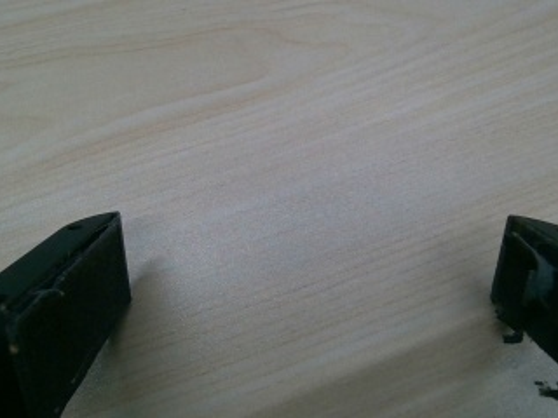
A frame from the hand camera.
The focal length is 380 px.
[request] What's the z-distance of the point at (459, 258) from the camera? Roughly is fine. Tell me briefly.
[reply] That's 105 mm.
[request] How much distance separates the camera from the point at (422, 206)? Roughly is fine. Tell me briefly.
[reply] Close to 112 mm.
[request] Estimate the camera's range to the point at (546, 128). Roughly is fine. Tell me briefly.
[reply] Roughly 125 mm.
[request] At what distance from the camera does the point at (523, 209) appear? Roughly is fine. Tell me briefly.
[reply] About 112 mm from the camera.
